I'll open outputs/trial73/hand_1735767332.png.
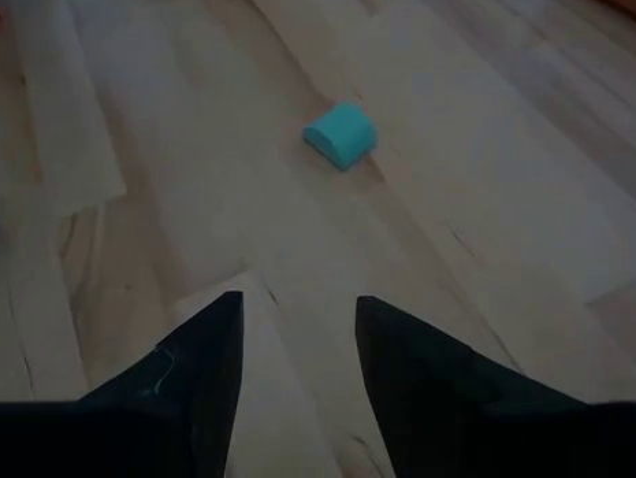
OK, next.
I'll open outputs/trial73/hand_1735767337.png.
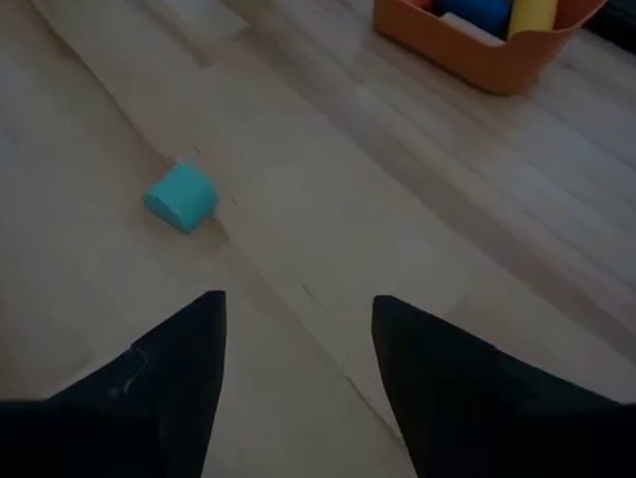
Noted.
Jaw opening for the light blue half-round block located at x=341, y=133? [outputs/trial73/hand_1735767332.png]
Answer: 3.4 cm.
